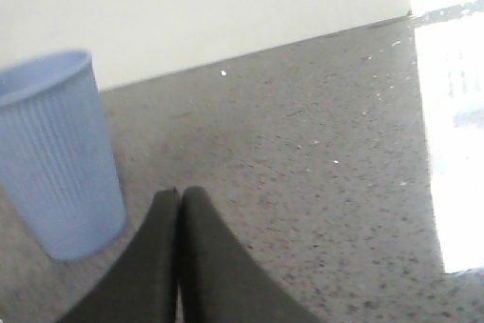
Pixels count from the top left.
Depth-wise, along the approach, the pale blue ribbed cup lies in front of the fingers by 12.1 centimetres.
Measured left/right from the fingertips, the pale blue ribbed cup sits 7.6 centimetres left.
